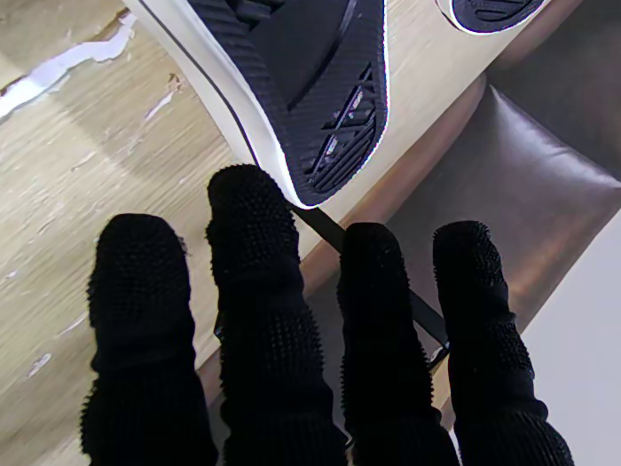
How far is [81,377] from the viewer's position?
0.307m

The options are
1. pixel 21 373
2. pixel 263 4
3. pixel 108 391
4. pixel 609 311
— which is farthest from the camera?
pixel 609 311

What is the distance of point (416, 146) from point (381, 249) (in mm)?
423

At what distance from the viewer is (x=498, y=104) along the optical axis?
0.533 m

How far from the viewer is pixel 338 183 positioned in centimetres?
21.9

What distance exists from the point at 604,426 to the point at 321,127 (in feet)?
1.454

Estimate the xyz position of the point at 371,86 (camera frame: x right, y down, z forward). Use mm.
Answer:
(23, -55, 180)

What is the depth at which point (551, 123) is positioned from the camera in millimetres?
517

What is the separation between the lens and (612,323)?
45.5 centimetres

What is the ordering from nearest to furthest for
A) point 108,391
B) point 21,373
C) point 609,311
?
1. point 108,391
2. point 21,373
3. point 609,311

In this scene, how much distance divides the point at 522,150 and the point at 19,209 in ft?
1.571

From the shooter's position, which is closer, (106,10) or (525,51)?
(106,10)

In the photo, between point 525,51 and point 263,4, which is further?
point 525,51

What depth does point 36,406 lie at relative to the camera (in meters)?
0.290

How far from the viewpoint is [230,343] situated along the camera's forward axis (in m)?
0.094

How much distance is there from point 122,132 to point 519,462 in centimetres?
17.2

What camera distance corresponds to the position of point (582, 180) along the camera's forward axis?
0.494 m

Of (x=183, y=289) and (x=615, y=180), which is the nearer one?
(x=183, y=289)

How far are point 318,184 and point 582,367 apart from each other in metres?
0.396

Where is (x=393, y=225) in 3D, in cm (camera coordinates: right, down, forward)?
(9.1, -0.8, 51.7)

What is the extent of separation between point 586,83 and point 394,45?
336 mm

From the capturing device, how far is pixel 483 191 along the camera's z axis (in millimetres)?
510

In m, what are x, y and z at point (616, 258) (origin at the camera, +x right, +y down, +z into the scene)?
(0.321, 0.027, 0.470)
